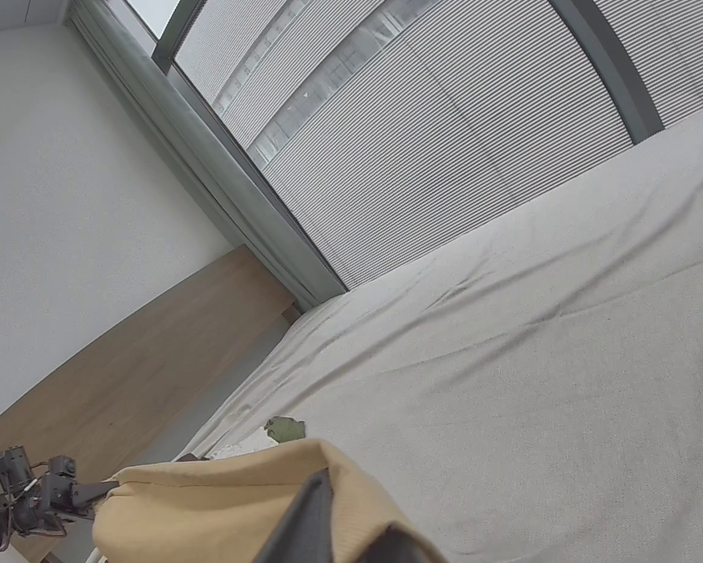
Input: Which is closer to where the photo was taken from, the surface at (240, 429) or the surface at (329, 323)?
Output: The surface at (240, 429) is nearer.
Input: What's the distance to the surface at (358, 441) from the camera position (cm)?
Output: The depth is 43.5 centimetres.
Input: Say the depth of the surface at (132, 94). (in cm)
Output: Looks like 123.1 centimetres.
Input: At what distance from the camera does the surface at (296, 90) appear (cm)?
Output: The surface at (296, 90) sits about 122.7 centimetres away.
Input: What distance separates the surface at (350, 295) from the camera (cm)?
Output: Around 129.4 centimetres.
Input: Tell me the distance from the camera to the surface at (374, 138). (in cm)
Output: Roughly 119.0 centimetres.
